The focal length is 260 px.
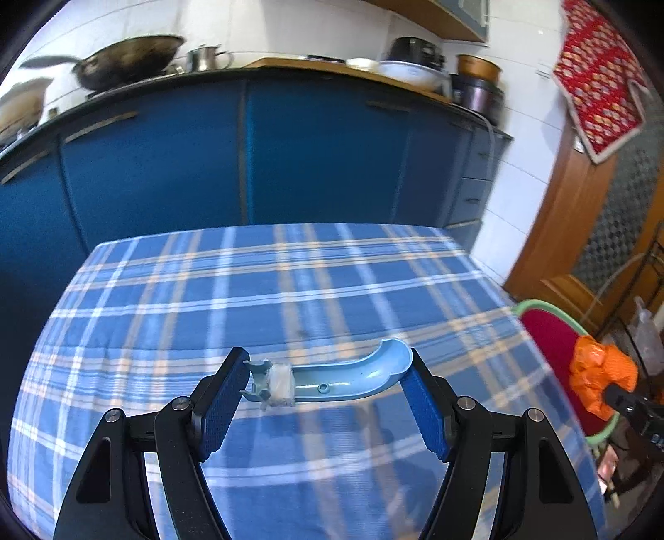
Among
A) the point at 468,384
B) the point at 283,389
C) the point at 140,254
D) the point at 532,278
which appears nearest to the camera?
the point at 283,389

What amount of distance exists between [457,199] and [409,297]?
0.930m

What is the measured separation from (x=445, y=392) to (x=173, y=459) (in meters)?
0.090

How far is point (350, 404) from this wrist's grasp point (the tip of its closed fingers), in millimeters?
61

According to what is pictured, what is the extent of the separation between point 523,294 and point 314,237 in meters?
1.282

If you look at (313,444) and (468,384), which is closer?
(313,444)

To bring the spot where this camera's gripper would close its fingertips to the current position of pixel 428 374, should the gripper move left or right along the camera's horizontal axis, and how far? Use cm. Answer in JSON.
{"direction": "right", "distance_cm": 4.2}

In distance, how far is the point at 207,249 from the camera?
0.947 ft

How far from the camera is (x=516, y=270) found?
1.065m

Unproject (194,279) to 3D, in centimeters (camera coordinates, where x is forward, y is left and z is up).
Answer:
(24.6, 13.9, 0.5)

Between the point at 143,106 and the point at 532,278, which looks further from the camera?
the point at 532,278

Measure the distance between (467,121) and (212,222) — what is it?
2.970 ft

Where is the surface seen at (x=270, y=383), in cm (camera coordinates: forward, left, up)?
(10.7, 2.5, -4.4)

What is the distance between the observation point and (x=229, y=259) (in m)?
0.276

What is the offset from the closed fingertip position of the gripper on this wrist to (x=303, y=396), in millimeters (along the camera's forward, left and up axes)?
(-21, 10, -16)

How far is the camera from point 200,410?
0.224 feet

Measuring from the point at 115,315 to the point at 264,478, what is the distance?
0.210 meters

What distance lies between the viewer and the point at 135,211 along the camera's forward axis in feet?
1.273

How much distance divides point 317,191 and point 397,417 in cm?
55.1

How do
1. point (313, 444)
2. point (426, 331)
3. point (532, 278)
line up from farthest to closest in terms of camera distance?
point (532, 278) → point (426, 331) → point (313, 444)

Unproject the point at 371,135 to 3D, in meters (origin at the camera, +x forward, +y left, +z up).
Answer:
(0.567, -0.116, 0.377)

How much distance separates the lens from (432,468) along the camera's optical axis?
0.125m

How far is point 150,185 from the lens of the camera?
0.378 meters

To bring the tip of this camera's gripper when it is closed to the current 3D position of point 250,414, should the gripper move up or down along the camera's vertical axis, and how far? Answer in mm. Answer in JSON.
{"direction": "down", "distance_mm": 52}

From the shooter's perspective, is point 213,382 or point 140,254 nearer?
point 213,382

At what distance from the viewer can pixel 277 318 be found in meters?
0.218

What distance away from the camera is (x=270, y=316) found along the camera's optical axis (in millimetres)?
219
